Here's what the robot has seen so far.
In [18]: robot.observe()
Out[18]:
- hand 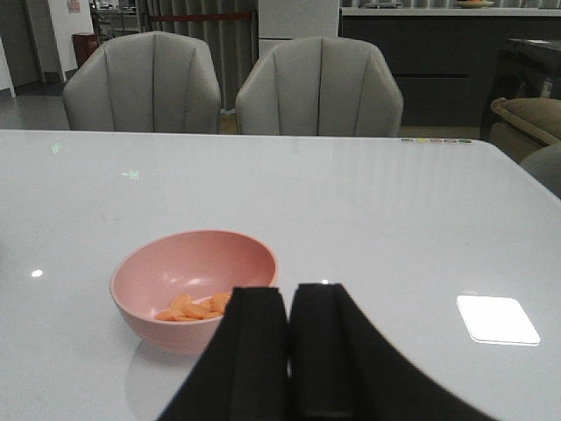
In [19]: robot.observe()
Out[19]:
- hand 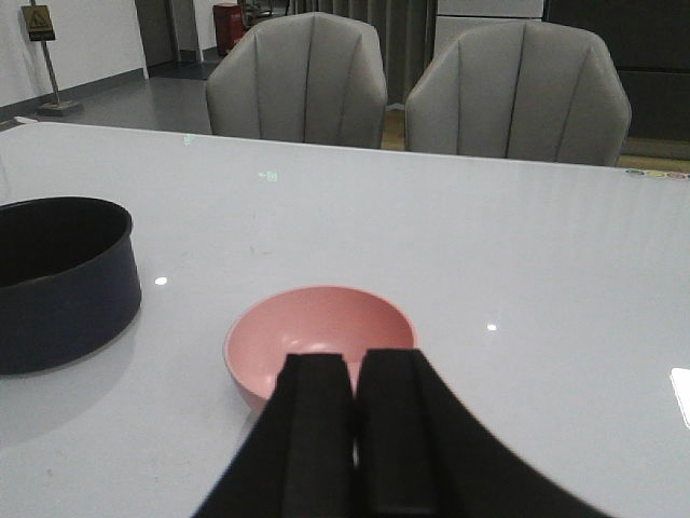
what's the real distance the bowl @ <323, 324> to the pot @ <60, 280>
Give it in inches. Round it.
Roughly 8 in.
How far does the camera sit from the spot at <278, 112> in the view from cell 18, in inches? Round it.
Roughly 51 in.
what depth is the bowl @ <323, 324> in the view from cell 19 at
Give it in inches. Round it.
Roughly 17 in.
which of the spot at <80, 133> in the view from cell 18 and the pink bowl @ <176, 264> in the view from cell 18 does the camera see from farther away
The spot at <80, 133> in the view from cell 18.
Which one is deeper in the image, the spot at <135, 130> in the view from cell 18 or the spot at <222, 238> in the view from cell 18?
The spot at <135, 130> in the view from cell 18.
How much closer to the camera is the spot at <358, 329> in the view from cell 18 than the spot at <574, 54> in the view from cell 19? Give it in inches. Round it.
42 in.
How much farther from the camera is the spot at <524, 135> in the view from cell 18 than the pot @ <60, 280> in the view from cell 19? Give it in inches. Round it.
38 in.
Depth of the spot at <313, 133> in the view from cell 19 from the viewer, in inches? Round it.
Roughly 56 in.
